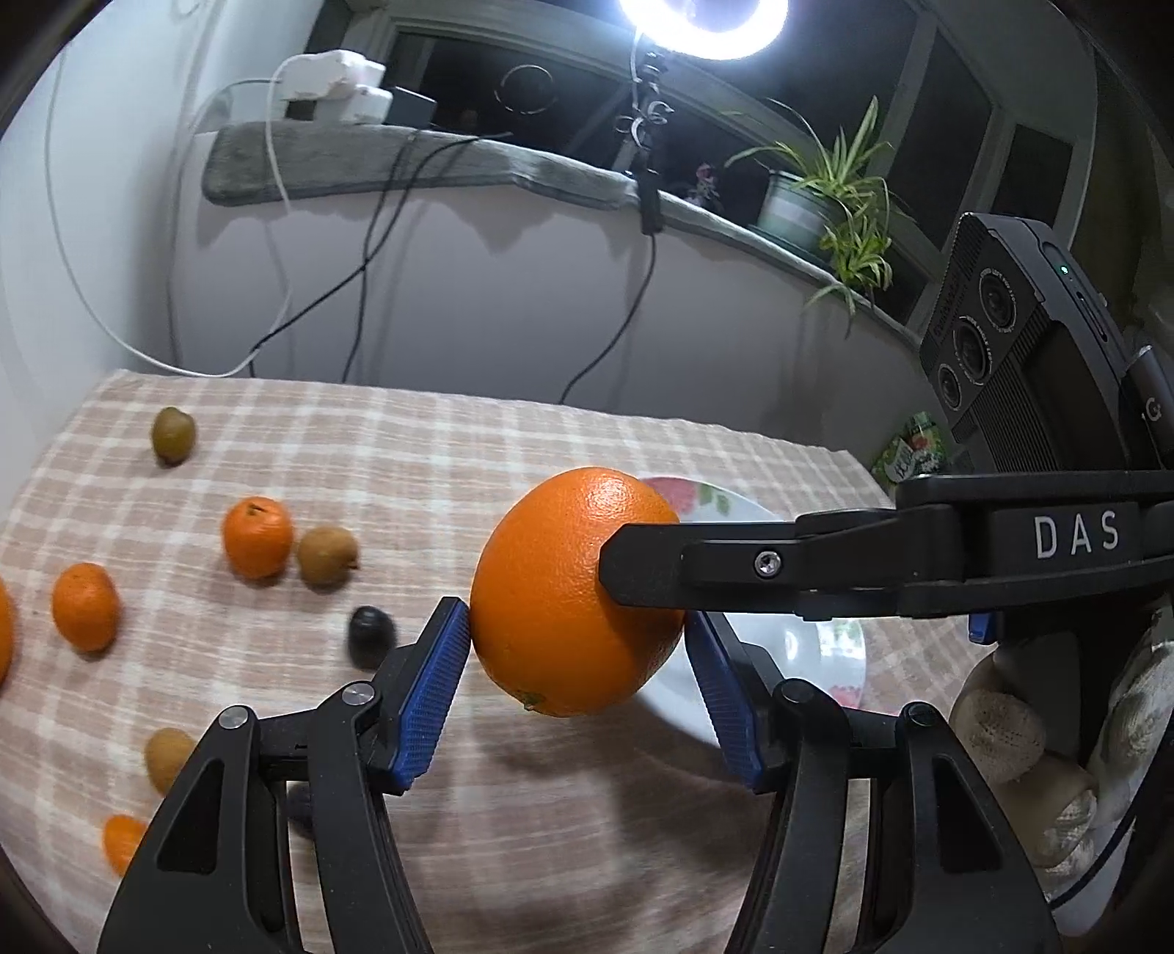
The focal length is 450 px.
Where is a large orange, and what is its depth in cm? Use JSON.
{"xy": [552, 637], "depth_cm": 10.1}
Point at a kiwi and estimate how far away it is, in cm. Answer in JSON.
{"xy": [328, 551], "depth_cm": 17.1}
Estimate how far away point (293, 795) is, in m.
0.10
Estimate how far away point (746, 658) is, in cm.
8.7
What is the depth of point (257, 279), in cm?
33.1
